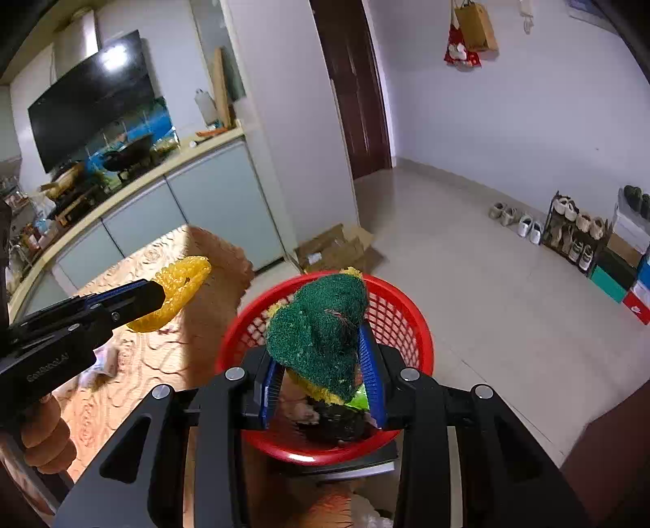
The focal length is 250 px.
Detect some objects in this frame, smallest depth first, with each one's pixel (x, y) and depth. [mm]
red plastic basket: [395, 321], 257 mm
wooden cutting board: [219, 91], 826 mm
cardboard box: [341, 246], 1023 mm
white shoe: [534, 236], 1062 mm
white shoe: [525, 224], 1111 mm
white shoe: [508, 216], 1205 mm
white shoe: [495, 211], 1283 mm

